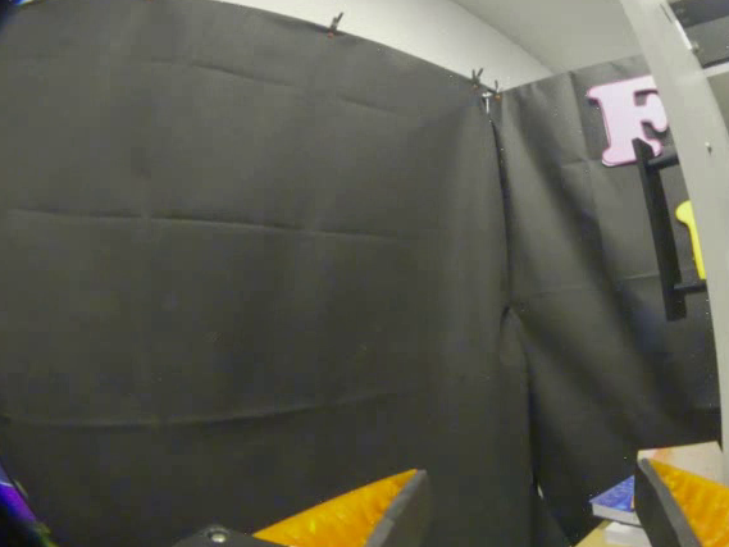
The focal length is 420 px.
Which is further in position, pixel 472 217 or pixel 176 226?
pixel 472 217

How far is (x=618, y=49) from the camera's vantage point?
2.461 m

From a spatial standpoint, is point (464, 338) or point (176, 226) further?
point (464, 338)

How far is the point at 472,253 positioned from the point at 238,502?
3.303 feet

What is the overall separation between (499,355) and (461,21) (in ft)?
8.120

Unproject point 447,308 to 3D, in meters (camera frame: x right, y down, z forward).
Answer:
(0.227, 0.109, 1.108)

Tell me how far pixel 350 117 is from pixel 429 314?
2.230ft

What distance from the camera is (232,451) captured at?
774 mm

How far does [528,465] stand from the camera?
1.066 m

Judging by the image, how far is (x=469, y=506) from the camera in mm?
959

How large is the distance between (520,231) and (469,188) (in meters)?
0.233

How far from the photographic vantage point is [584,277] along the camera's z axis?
3.520 feet

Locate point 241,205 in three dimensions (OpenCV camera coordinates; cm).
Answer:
(-29.7, -16.9, 92.2)

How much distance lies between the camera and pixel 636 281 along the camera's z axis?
0.957 m

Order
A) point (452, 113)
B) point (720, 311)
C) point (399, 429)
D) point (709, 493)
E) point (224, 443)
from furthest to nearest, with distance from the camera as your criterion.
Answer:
1. point (452, 113)
2. point (399, 429)
3. point (224, 443)
4. point (720, 311)
5. point (709, 493)

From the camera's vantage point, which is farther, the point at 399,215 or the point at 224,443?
the point at 399,215

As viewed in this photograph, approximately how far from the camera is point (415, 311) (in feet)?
3.486

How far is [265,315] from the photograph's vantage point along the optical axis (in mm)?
893

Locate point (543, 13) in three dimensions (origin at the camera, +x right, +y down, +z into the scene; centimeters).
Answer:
(111.6, -224.0, 228.2)

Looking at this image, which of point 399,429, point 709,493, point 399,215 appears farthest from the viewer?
point 399,215

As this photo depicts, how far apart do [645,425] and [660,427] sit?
4.7cm

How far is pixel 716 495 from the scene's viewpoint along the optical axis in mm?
77

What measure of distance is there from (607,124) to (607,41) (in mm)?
2364
